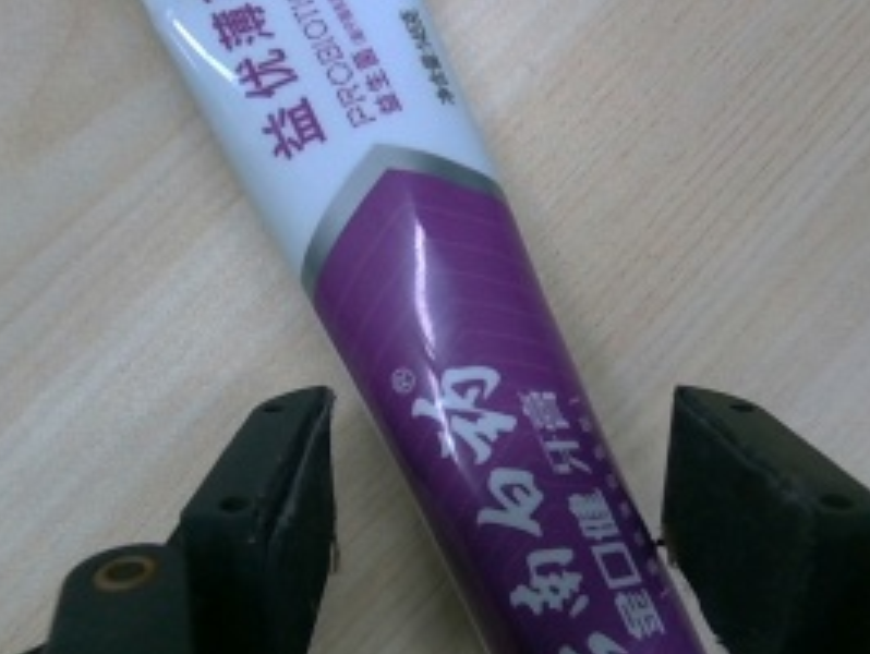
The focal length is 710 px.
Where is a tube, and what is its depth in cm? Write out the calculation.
Position in the image: (322, 80)
Edge pixels: (381, 424), (558, 331)
Size in the image = √((558 - 381)² + (424 - 331)²) = 200 px
Real size ≈ 2.9 cm
Distance = focal length × real size / size in the image = 710 × 2.9 / 200 = 10.3 cm
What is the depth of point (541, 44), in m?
0.124
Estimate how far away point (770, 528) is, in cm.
7.3
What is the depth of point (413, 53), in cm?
10.7
